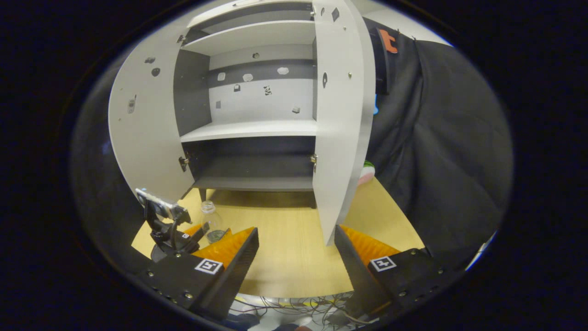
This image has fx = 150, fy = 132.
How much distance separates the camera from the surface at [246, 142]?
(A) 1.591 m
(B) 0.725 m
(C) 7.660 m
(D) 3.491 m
(B) 0.725 m
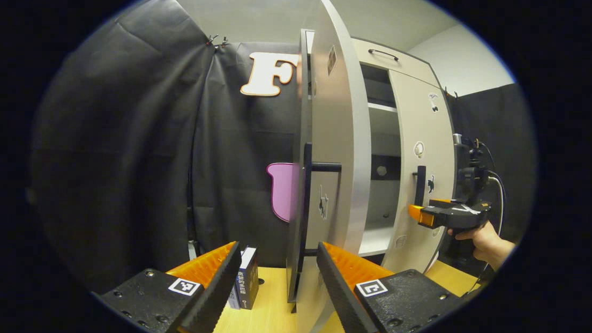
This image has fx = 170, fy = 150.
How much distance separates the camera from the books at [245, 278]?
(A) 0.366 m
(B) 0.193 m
(A) 0.366 m
